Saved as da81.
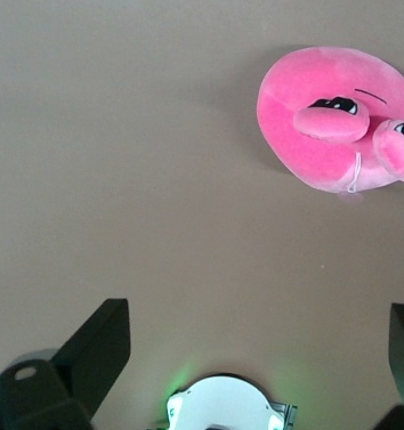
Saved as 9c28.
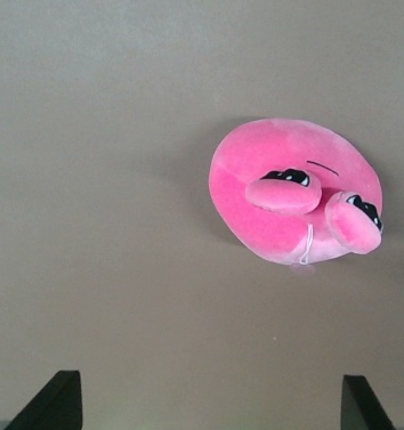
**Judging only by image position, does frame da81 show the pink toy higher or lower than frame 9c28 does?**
Higher.

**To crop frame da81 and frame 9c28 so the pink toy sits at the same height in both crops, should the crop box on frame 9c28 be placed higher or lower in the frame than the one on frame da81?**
Lower.

